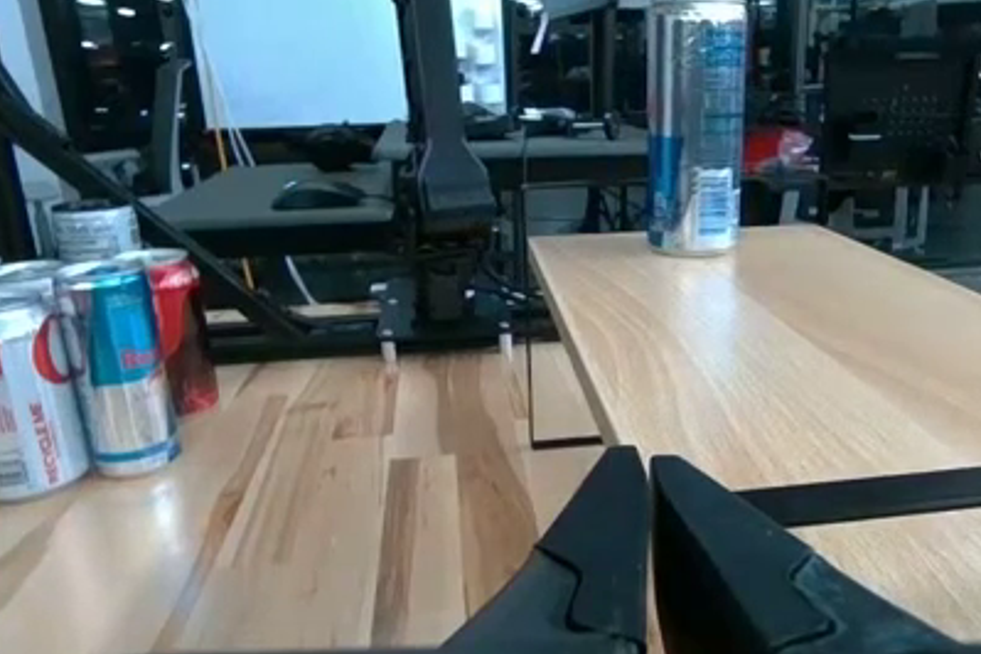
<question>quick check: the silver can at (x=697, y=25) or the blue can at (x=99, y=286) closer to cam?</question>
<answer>The silver can.</answer>
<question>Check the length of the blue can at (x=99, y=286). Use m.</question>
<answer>~0.139 meters.</answer>
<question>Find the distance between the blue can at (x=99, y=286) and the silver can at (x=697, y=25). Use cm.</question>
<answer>~39.3 centimeters.</answer>
